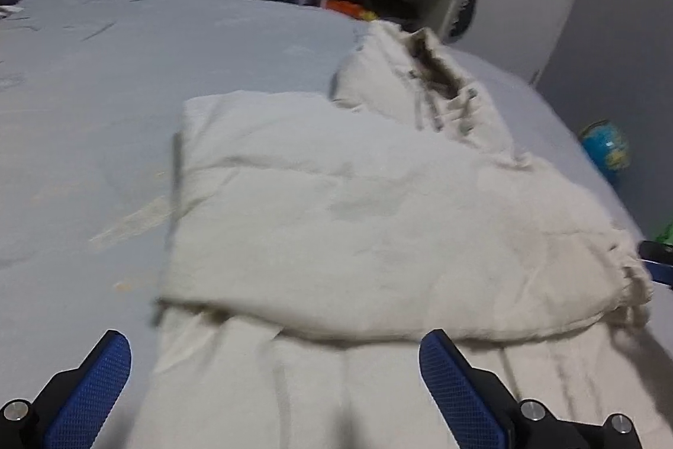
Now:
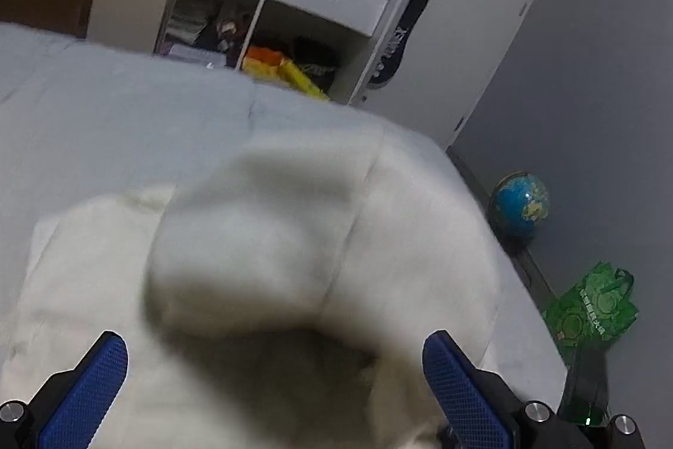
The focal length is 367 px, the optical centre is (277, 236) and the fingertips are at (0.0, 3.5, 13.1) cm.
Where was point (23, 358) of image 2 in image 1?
[211, 208]
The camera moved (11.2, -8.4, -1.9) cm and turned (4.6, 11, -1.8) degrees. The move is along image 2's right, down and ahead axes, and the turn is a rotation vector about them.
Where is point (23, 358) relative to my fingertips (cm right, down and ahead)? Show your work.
Same point in image 1: (211, 208)
Lens distortion: too large to triangulate
Depth ≈ 22.2 cm
Right of the camera ≈ -19.7 cm
Down from the camera ≈ 9.4 cm
Offset = (right, down, depth) − fingertips = (-19.7, 9.4, 22.2) − (0.0, 3.5, 13.1) = (-19.7, 5.9, 9.1) cm
Would closing now pinch that exact spot? no
